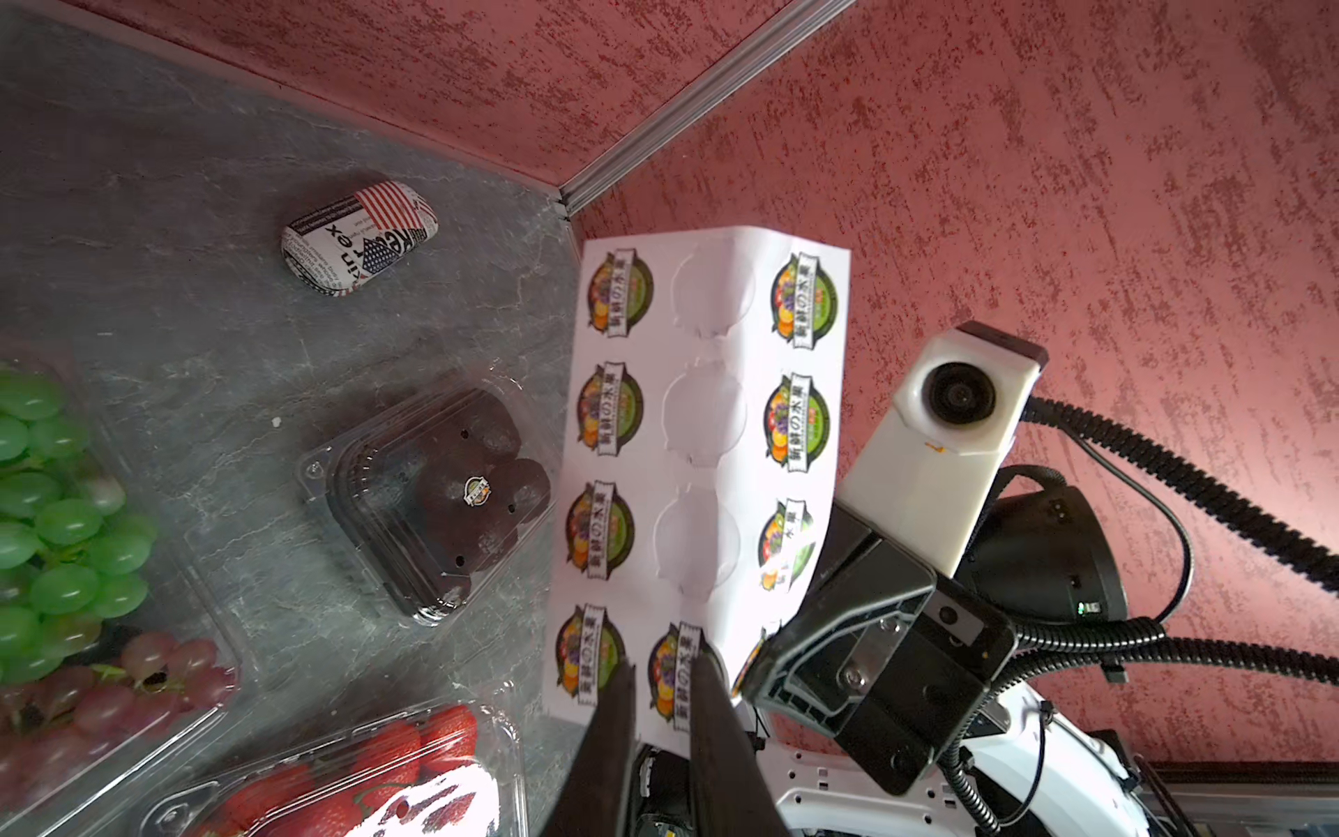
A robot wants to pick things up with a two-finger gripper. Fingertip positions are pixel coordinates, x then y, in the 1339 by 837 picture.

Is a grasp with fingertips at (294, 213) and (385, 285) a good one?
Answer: Yes

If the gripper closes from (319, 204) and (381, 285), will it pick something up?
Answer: Yes

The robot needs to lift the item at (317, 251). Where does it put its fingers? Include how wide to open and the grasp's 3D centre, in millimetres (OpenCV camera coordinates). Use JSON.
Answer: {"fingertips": [[323, 199], [394, 279]], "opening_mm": 82, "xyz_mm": [-287, -154, 444]}

